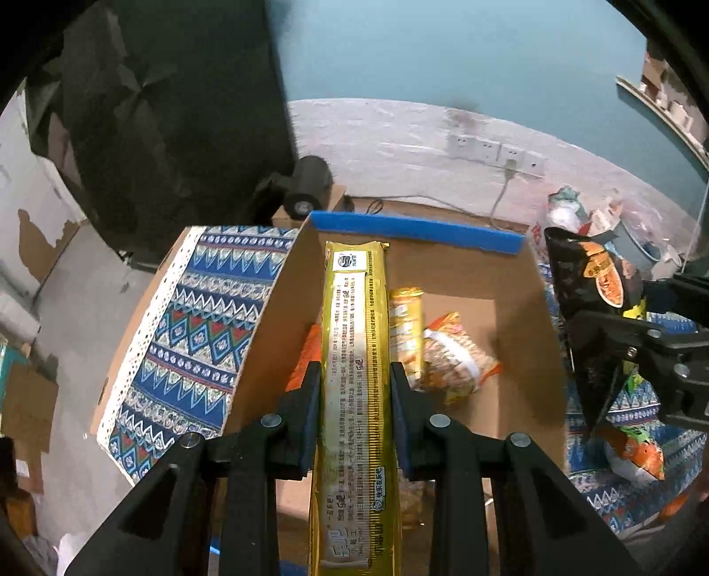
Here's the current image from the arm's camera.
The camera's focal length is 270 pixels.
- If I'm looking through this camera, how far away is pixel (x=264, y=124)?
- Somewhere near 612 mm.
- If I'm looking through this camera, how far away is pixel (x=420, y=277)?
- Somewhere near 307 mm.
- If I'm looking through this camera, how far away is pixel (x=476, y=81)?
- Somewhere near 508 mm.
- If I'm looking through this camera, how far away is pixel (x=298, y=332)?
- Somewhere near 262 mm.
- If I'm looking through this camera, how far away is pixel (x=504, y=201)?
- Somewhere near 810 mm.
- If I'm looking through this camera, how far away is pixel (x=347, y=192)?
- Somewhere near 952 mm.
